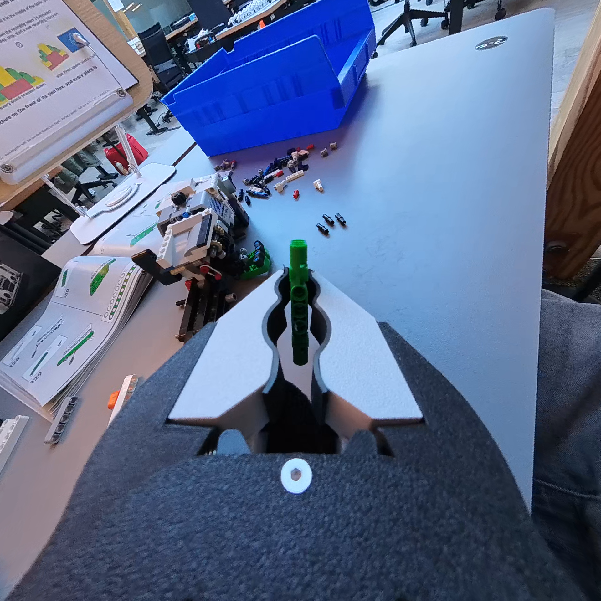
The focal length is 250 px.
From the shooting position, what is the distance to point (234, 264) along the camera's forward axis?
0.23 meters

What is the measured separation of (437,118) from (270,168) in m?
0.21

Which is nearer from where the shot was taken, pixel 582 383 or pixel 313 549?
pixel 313 549

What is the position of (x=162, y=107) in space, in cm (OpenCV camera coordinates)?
(-256.9, -360.4, 470.9)

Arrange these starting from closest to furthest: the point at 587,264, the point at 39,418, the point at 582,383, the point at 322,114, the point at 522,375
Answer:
the point at 522,375 < the point at 582,383 < the point at 39,418 < the point at 322,114 < the point at 587,264

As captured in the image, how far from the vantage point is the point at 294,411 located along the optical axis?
16.3cm

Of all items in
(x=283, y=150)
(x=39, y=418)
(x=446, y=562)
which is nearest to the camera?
(x=446, y=562)

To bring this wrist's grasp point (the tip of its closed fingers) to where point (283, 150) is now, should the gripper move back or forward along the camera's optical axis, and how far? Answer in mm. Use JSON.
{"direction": "forward", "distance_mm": 232}

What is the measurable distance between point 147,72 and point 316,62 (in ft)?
1.03

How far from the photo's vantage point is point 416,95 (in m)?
0.33

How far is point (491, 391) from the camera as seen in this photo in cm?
13.4

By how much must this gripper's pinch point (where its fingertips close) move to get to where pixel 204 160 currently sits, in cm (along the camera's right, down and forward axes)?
(-18.4, -25.3, 33.0)

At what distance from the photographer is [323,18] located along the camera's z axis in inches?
16.03

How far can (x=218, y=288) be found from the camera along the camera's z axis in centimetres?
24.7

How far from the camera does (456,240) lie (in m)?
0.19

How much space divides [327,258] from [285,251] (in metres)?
0.05

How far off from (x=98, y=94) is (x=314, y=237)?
1.408 ft

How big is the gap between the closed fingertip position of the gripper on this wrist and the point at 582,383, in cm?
26.0

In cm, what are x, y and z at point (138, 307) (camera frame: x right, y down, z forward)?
(-18.6, 0.8, 29.0)

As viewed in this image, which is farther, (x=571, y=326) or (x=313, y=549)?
(x=571, y=326)

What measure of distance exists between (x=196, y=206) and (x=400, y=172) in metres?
0.21

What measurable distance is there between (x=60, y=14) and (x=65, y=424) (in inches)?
22.02

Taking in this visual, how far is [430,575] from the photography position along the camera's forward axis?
3.9 cm

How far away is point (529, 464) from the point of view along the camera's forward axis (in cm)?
11.4

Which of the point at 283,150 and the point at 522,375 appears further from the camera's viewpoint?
the point at 283,150

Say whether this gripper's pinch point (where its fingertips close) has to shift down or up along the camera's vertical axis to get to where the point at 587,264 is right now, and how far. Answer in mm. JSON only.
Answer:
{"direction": "up", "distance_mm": 106}

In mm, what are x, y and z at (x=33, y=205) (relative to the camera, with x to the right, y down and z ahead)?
(-1449, -518, 1369)
